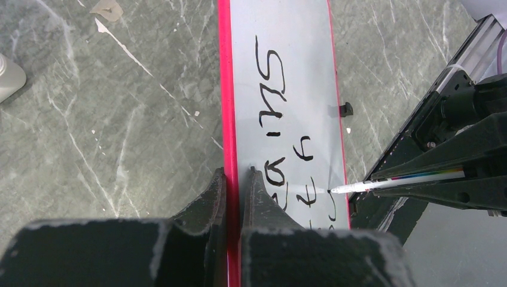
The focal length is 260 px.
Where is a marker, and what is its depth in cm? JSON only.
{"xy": [453, 173], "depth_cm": 21.0}
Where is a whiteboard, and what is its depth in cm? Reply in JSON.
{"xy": [289, 143], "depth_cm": 20.2}
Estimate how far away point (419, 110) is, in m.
0.472
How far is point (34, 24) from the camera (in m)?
0.307
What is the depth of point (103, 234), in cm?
3.4
